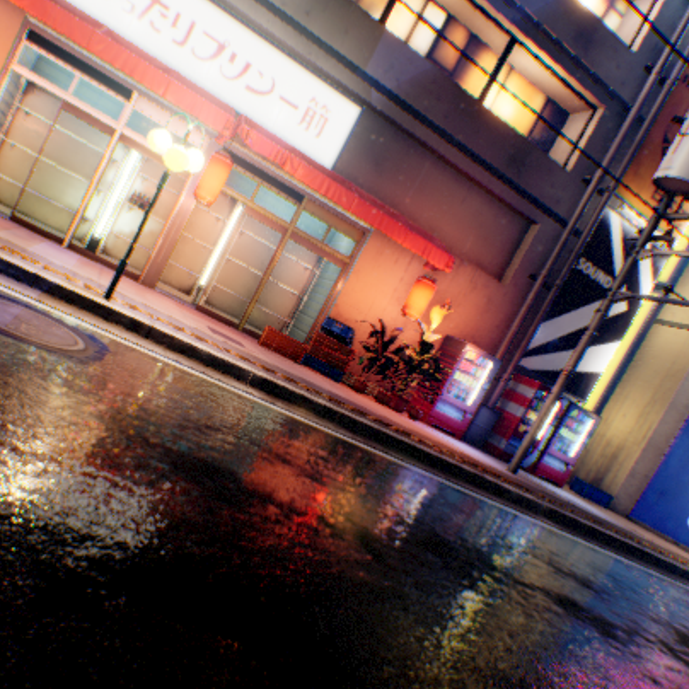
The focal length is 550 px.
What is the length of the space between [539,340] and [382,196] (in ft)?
17.8

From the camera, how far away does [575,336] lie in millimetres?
14692

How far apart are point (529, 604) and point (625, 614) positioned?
201cm

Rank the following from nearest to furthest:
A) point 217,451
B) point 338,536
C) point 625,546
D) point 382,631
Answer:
point 382,631 → point 338,536 → point 217,451 → point 625,546

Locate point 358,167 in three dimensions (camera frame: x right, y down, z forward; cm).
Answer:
(23, -377, 1193)

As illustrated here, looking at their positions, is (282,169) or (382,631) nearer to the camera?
(382,631)

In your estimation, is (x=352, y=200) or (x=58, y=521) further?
(x=352, y=200)

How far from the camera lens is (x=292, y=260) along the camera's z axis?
44.0 ft

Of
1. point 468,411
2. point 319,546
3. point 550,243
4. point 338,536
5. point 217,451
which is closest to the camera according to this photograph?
point 319,546

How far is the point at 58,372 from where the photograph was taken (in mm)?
3566

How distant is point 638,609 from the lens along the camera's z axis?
618 cm

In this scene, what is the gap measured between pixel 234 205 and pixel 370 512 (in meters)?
9.82

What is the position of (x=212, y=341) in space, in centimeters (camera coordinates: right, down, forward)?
(-188, -3, 746)

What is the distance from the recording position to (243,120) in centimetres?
986

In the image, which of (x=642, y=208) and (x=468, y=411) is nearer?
(x=468, y=411)

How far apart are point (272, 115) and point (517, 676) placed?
10.4 meters

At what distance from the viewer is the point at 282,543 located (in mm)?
2881

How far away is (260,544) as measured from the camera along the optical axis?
8.91ft

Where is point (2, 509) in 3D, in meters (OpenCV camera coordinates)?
(-1.25, 0.60, 1.84)

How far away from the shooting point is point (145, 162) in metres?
11.6

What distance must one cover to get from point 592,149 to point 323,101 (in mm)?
6751

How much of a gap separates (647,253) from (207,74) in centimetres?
919

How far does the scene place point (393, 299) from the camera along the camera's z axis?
12.6 m
